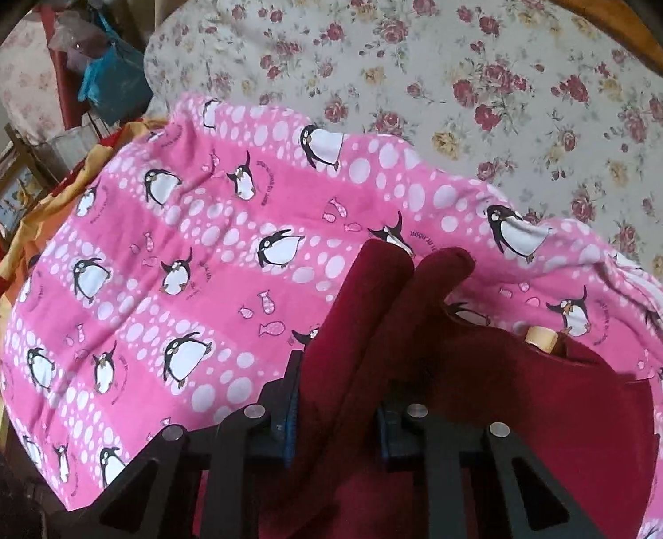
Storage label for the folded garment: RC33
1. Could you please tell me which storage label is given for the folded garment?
The storage label for the folded garment is RC33.
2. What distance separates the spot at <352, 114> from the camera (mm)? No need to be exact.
Close to 246 millimeters.
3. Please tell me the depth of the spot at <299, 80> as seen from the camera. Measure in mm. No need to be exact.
That's 261 millimeters.
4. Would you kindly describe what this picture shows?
Two dark gripper jaws are at a dark red piece of fabric lying on a pink penguin-print cloth, with a floral-patterned fabric behind it.
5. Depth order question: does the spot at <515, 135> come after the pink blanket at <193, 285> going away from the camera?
No.
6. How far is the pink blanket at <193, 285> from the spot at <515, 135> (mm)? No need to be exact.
That's roughly 339 millimeters.
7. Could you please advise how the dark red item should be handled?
Grip it gently and avoid snagging the fabric
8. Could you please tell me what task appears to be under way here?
Handling or folding a garment
